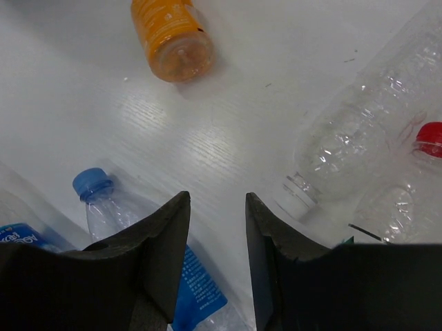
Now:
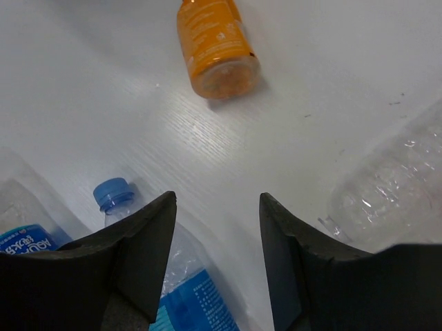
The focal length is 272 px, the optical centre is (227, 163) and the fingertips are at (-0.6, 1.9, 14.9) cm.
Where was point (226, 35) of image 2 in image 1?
[172, 15]
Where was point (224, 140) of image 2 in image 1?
[193, 120]
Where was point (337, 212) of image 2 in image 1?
[304, 168]
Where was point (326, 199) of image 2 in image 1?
[294, 158]
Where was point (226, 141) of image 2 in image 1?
[195, 121]
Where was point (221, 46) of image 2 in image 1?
[169, 25]
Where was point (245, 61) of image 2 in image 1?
[195, 37]
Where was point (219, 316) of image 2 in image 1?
[201, 284]
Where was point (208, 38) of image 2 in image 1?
[157, 20]
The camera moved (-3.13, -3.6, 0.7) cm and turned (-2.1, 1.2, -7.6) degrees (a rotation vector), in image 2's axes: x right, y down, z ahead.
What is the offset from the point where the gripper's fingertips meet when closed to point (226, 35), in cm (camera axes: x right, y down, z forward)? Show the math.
Match in image 1: (172, 15)
Lens distortion: small
With the camera's turn undone = (172, 15) rotated by (2.1, -1.2, 7.6) degrees = (186, -5)
Disparity in x = 186 - 226 = -40 px
Pixels from centre = 186 - 227 = -41 px
Depth = (focal length × move right - pixels from centre × move ahead) / disparity = (272 × (-3.13) - (-41) × 0.7) / (-40) = (-851.36 - (-28.7)) / (-40) = -822.66 / (-40) = 20.6 cm
Right of the camera = (x - centre x) × depth / focal length = (226 - 227) × 20.6 / 272 = -0.1 cm
Down from the camera = (y - centre y) × depth / focal length = (35 - 163) × 20.6 / 272 = -9.7 cm
From the fingertips = (right, down, depth) - fingertips = (-0.1, -9.7, 20.6) - (-0.6, 1.9, 14.9) = (0.5, -11.6, 5.7) cm
If I closed now, would that point be between the fingertips? no
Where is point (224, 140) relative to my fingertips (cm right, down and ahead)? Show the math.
Match in image 1: (193, 120)
Lens distortion: small
With the camera's turn undone = (193, 120) rotated by (2.1, -1.2, 7.6) degrees = (194, 105)
Disparity in y = 105 - 140 = -35 px
Pixels from centre = 105 - 163 = -58 px
Depth = (focal length × move down - pixels from centre × move ahead) / disparity = (272 × (-3.6) - (-58) × 0.7) / (-35) = (-979.2 - (-40.6)) / (-35) = -938.6 / (-35) = 26.8 cm
Right of the camera = (x - centre x) × depth / focal length = (224 - 227) × 26.8 / 272 = -0.3 cm
Down from the camera = (y - centre y) × depth / focal length = (140 - 163) × 26.8 / 272 = -2.3 cm
From the fingertips = (right, down, depth) - fingertips = (-0.3, -2.3, 26.8) - (-0.6, 1.9, 14.9) = (0.3, -4.2, 11.9) cm
If I closed now, would that point be between the fingertips? no
